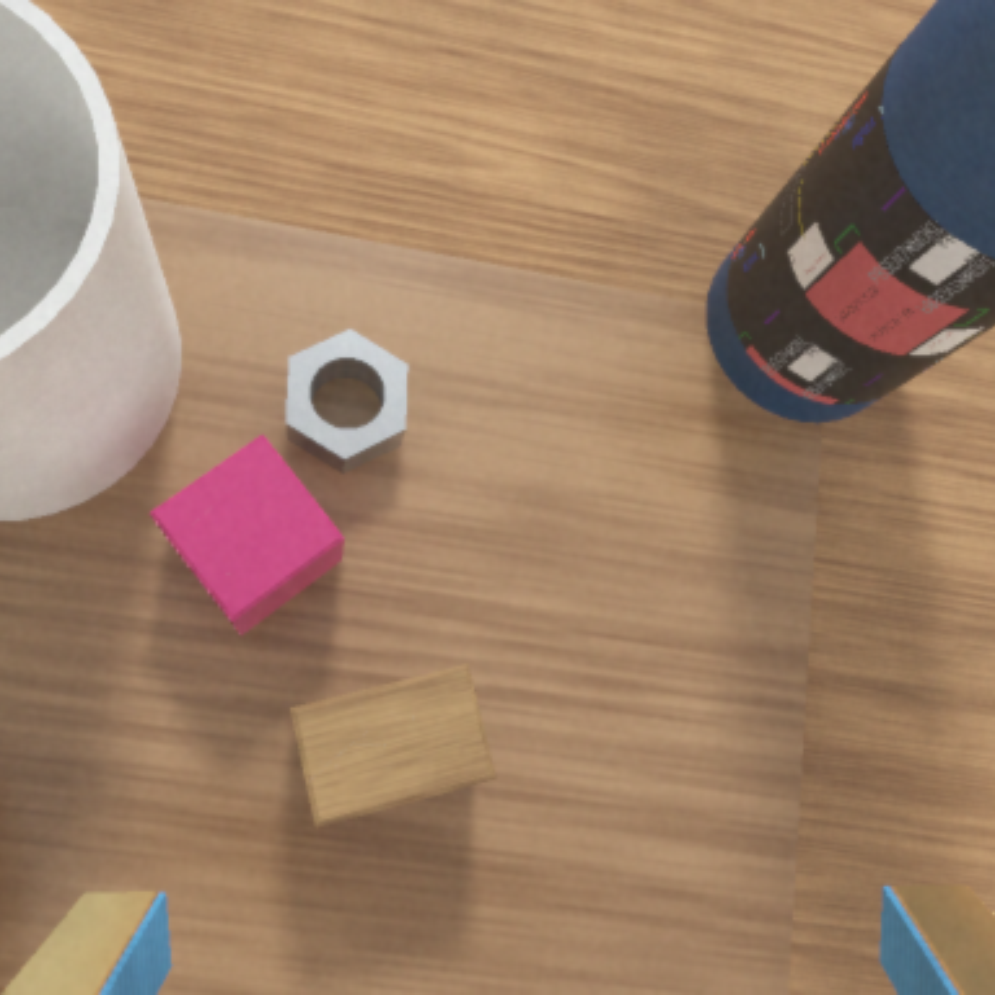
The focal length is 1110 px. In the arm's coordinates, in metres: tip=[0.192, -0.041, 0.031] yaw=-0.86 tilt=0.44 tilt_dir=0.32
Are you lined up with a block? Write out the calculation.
Block: at (392, 744)
Spot straight below the gripper: (426, 848)
Gap right in the picture ≈ -0.010 m
Gap up in the picture ≈ 0.021 m
Picture right, in the arm's axes = (cos(yaw), sin(yaw)) = (cos(-0.86), sin(-0.86)) = (0.652, -0.758)
Picture up, in the arm's axes = (-sin(yaw), cos(yaw)) = (0.758, 0.652)
Move = gap right × picture right + gap up × picture up = -0.010 × (0.652, -0.758) + 0.021 × (0.758, 0.652) = (0.009, 0.021) m
Target = tip + move = (0.192, -0.041) + (0.009, 0.021) = (0.201, -0.020) m
Length of the move = √(0.009² + 0.021²) = 0.023 m
Lined up (within 0.02 m)? 0.023 ≥ 0.02, so no
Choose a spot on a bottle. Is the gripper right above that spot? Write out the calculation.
Bottle: at (941, 203)
Spot straight below the gripper: (426, 848)
Gap right in the picture ≈ 0.075 m
Gap up in the picture ≈ 0.106 m
Picture right, in the arm's axes = (cos(yaw), sin(yaw)) = (cos(-0.86), sin(-0.86)) = (0.652, -0.758)
Picture up, in the arm's axes = (-sin(yaw), cos(yaw)) = (0.758, 0.652)
Move = gap right × picture right + gap up × picture up = 0.075 × (0.652, -0.758) + 0.106 × (0.758, 0.652) = (0.129, 0.012) m
Target = tip + move = (0.192, -0.041) + (0.129, 0.012) = (0.321, -0.029) m
Length of the move = √(0.129² + 0.012²) = 0.130 m
Lined up (within 0.02 m)? 0.130 ≥ 0.02, so no
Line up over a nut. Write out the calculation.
Nut: at (364, 369)
Spot straight below the gripper: (426, 848)
Gap right in the picture ≈ -0.016 m
Gap up in the picture ≈ 0.103 m
Picture right, in the arm's axes = (cos(yaw), sin(yaw)) = (cos(-0.86), sin(-0.86)) = (0.652, -0.758)
Picture up, in the arm's axes = (-sin(yaw), cos(yaw)) = (0.758, 0.652)
Move = gap right × picture right + gap up × picture up = -0.016 × (0.652, -0.758) + 0.103 × (0.758, 0.652) = (0.068, 0.079) m
Target = tip + move = (0.192, -0.041) + (0.068, 0.079) = (0.260, 0.038) m
Length of the move = √(0.068² + 0.079²) = 0.104 m
Lined up before the move (within 0.02 m)? 0.104 ≥ 0.02, so no
